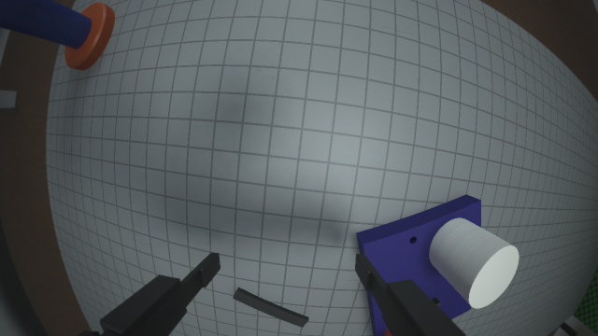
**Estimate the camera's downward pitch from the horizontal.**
83 degrees

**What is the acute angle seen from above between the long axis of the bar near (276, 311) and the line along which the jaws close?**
29 degrees

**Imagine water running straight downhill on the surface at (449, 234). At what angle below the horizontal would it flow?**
90 degrees

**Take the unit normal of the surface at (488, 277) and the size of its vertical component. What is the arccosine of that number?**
0 degrees

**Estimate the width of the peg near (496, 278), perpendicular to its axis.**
5.2 centimeters

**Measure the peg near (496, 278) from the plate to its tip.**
6.3 centimeters

